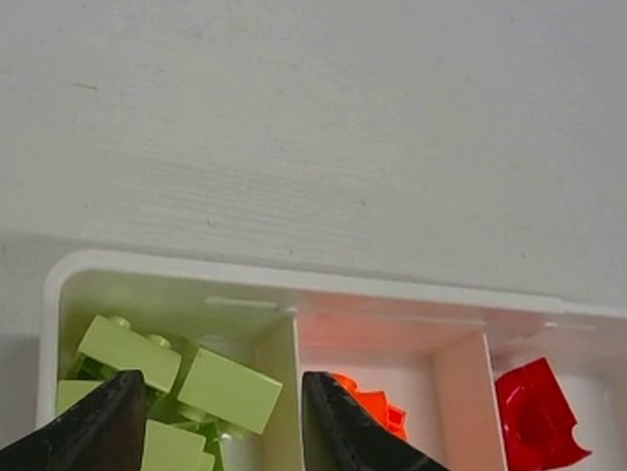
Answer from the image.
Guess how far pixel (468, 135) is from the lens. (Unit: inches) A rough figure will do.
16
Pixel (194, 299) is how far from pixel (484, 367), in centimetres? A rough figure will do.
13
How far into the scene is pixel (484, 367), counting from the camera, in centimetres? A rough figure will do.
29
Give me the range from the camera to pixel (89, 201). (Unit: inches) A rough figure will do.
11
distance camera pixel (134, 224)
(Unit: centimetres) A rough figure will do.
29
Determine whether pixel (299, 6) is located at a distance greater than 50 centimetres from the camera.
No
